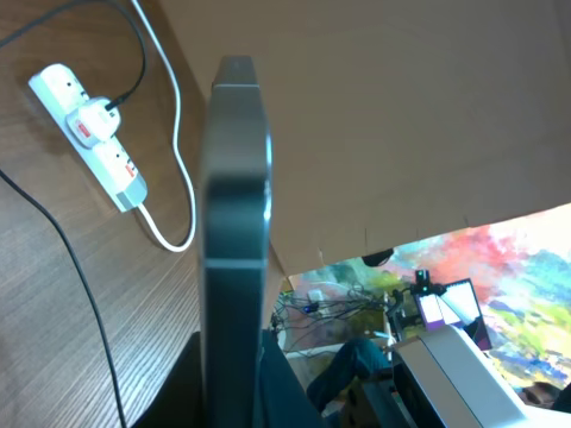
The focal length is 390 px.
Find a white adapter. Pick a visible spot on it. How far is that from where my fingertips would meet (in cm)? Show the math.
Where the fingertips would meet: pixel (227, 351), depth ≈ 9.5 cm
White adapter: pixel (89, 124), depth ≈ 46.3 cm
Ahead = object depth - fingertip depth = 46.3 - 9.5 = 36.8 cm
Right of the fingertips ≈ -17.0 cm
Down from the fingertips ≈ -14.3 cm
Total distance = √(ahead² + right² + down²) = √(36.8² + (-17.0)² + (-14.3)²) = 43.0 cm
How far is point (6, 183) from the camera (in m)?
0.404
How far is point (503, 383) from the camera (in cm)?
12.1
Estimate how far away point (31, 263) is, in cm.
40.1
